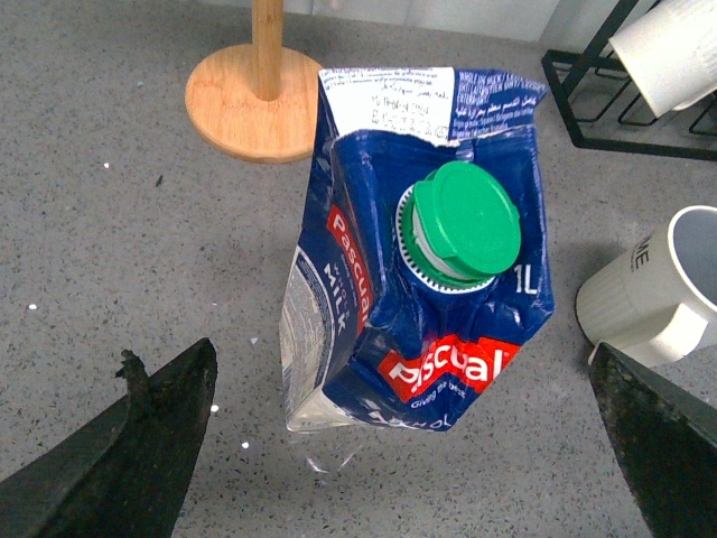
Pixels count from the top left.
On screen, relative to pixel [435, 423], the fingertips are higher.
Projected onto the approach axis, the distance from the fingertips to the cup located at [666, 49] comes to 0.31 m.
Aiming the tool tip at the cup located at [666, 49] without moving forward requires 0.23 m to the right and 0.05 m up.
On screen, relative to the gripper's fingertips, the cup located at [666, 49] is higher.
